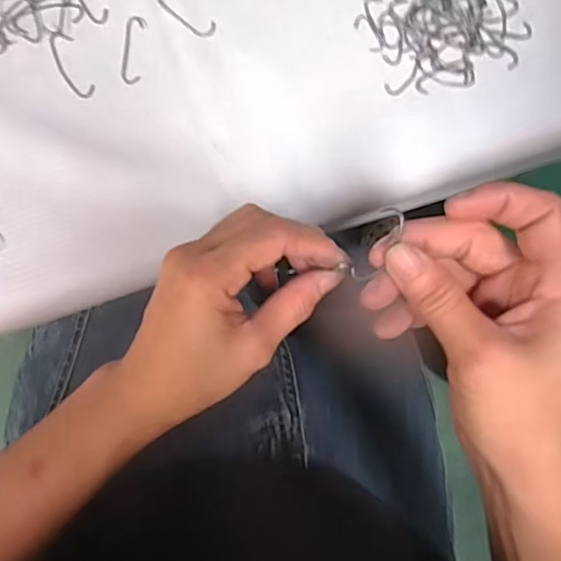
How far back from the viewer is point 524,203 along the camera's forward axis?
234 millimetres

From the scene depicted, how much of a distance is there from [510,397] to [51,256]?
244 mm

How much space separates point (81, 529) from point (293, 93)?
288 millimetres

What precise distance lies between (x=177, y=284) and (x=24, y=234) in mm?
124

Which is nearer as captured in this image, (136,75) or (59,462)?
(59,462)

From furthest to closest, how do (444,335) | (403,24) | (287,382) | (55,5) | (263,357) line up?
(287,382) → (403,24) → (55,5) → (263,357) → (444,335)

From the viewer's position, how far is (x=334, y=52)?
34.7 cm

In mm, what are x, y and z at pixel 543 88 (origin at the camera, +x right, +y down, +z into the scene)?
(164, -121, 373)

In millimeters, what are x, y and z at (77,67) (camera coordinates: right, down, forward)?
(-120, -126, 319)

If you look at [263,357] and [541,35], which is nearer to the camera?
[263,357]

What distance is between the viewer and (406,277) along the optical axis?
241mm

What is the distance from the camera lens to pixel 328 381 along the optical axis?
17.13 inches

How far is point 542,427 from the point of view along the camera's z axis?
22.5 centimetres

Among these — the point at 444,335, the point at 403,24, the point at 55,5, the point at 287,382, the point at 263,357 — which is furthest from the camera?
the point at 287,382

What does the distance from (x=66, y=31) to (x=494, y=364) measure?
287 mm

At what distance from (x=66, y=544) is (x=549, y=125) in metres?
0.391

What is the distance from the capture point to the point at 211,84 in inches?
13.16

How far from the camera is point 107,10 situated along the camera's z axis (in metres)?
0.321

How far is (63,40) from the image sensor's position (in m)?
0.316

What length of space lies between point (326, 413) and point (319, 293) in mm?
152

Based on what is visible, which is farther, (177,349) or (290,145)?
(290,145)

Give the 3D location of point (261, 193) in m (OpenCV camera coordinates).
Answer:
(-0.012, -0.052, 0.339)

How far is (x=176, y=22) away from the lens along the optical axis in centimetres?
32.9
